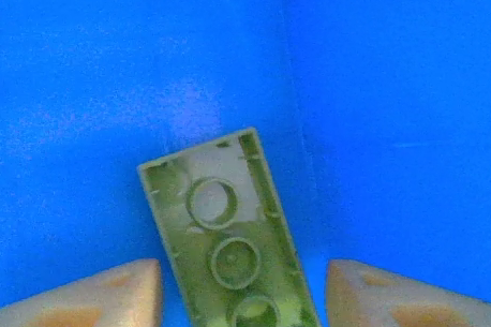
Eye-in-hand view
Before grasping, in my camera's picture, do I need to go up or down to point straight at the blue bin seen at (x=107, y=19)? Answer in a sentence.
The gripper should go up.
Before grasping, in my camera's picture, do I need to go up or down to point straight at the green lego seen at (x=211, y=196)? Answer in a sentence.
The gripper should go up.
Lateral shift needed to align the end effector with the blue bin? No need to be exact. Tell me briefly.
From here, 4 centimetres to the left.
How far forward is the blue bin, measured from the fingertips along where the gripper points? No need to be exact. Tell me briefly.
Approximately 4 centimetres.
